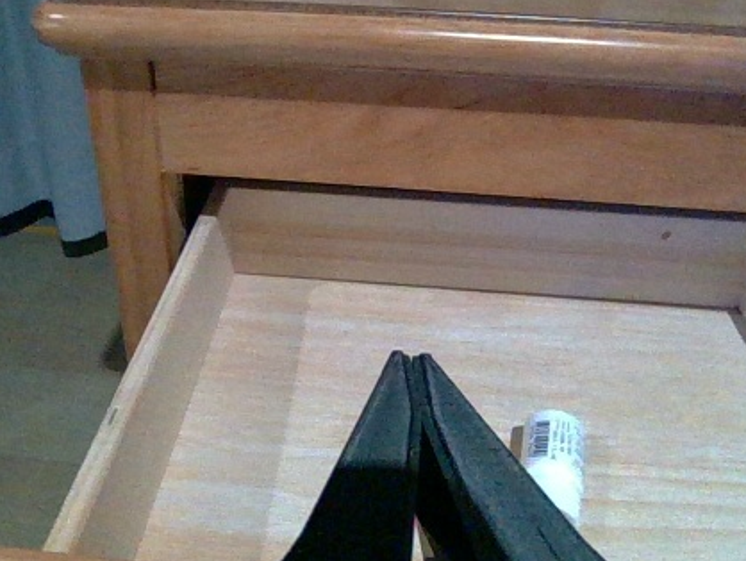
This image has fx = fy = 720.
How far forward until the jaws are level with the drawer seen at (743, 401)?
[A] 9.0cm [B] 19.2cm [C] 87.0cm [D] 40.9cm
B
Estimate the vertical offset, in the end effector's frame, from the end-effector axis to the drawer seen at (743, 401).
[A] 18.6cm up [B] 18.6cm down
B
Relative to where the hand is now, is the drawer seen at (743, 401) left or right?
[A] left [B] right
B
